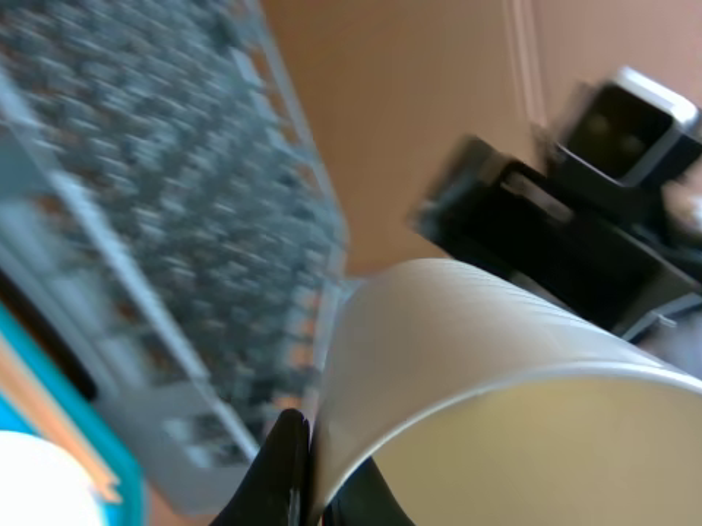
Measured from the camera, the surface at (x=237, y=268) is 51.3 centimeters away.
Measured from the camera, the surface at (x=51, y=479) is 28.2 centimeters away.
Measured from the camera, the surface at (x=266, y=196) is 60.8 centimeters away.
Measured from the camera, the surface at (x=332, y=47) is 77.0 centimeters away.
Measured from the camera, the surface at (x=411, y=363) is 8.4 centimeters away.
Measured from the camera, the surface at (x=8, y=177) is 24.5 centimeters away.
